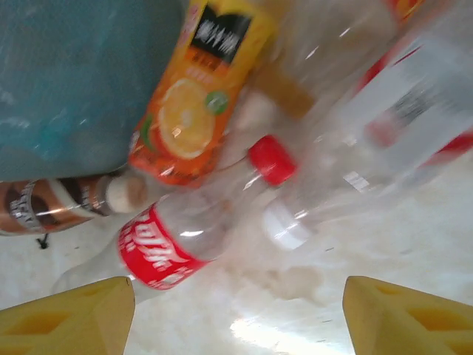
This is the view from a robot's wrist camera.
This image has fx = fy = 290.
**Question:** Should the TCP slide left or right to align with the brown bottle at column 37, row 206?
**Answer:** left

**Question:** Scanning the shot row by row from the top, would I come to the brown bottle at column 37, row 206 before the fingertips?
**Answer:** yes

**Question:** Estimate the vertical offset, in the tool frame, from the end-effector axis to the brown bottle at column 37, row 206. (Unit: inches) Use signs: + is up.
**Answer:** -2.3

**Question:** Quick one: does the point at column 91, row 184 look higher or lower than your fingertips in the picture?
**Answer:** higher

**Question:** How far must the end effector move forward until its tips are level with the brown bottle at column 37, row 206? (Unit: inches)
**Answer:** 5.9

